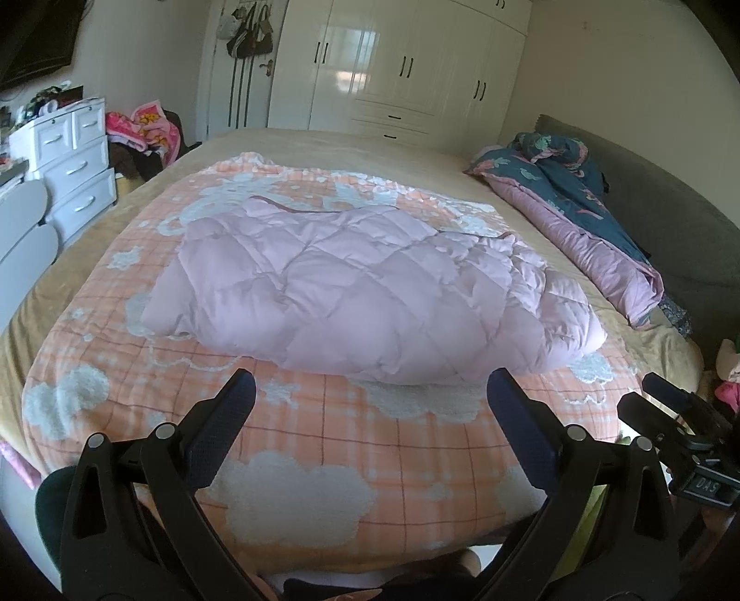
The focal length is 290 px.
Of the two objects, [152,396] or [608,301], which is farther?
[608,301]

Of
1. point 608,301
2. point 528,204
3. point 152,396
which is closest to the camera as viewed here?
point 152,396

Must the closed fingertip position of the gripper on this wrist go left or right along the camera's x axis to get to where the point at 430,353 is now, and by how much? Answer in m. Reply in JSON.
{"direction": "right", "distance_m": 0.059}

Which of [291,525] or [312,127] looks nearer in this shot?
[291,525]

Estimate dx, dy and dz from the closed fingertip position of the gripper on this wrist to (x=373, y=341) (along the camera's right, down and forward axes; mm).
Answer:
(3, 6, 122)

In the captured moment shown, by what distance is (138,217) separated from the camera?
0.45 m

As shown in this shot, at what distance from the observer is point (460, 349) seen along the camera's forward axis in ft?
0.90

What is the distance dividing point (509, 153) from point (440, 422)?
1.53 meters

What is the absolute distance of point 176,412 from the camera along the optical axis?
0.22 meters

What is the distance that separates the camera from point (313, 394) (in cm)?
28.0

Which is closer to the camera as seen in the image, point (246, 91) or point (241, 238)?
point (241, 238)

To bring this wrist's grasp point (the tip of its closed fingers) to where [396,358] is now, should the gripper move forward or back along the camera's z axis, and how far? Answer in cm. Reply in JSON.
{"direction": "forward", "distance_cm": 13.1}

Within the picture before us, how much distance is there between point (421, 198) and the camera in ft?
2.66

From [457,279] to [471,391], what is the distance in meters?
0.14

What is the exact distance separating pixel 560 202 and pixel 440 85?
2.06m

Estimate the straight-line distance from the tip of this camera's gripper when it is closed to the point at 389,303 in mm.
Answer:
138

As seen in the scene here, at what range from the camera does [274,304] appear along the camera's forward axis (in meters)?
0.23

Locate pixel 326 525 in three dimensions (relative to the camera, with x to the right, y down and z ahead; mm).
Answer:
(-37, 198, 184)

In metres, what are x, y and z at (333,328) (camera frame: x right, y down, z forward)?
(-0.031, 0.028, 0.244)

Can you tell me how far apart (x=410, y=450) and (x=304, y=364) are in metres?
0.14

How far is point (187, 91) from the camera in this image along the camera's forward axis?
1940mm

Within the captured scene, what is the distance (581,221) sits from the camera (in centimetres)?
81.5

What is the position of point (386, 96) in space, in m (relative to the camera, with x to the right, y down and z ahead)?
(0.164, -1.873, 2.198)

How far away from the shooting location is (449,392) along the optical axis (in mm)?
318

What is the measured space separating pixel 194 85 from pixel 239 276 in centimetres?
341.4

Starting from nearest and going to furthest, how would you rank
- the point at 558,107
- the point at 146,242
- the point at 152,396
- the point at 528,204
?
1. the point at 152,396
2. the point at 146,242
3. the point at 528,204
4. the point at 558,107

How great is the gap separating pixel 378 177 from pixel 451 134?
2229 mm
